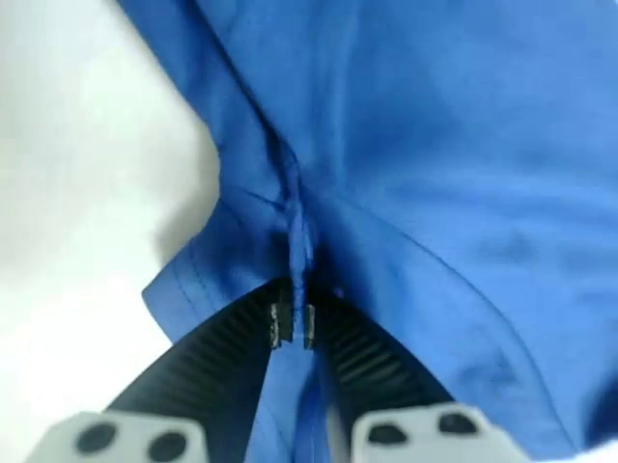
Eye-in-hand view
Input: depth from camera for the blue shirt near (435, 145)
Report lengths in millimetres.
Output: I'd say 112 mm.
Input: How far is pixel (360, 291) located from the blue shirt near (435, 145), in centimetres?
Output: About 4.6 cm.
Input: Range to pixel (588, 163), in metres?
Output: About 0.115 m.
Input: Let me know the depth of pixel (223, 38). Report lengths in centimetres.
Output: Its depth is about 10.4 cm.
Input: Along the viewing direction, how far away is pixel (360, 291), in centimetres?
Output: Its depth is about 12.9 cm.
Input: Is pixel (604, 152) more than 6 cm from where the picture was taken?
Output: Yes
